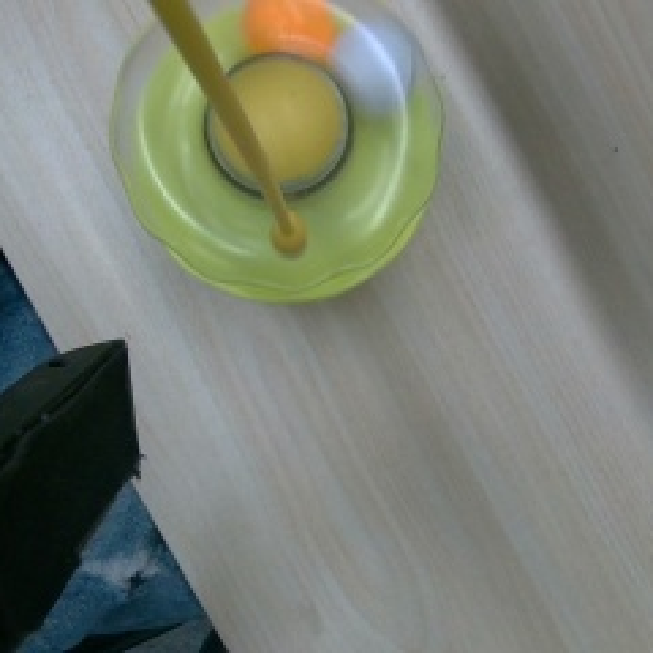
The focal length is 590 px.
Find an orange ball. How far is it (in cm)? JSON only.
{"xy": [308, 31], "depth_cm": 14.0}
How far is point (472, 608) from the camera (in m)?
0.21
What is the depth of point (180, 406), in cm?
20.8
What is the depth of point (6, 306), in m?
0.27
